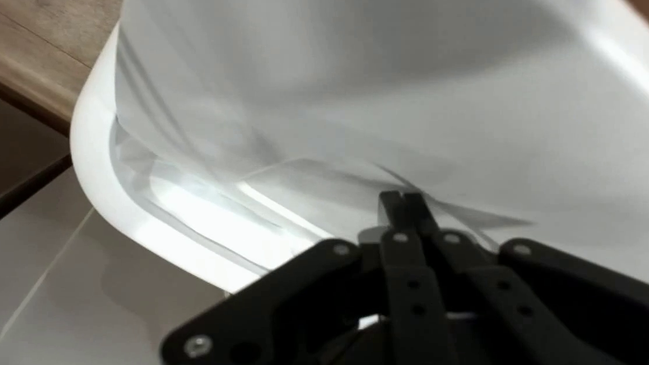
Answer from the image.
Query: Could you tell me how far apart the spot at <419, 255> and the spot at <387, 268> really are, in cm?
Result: 1.7
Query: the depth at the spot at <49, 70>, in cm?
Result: 76.9
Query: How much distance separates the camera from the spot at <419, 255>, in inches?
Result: 4.7
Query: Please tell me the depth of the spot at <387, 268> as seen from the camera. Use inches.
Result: 4.2
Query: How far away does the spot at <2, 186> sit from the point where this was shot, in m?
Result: 0.449
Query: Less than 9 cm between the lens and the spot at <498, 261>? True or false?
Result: false
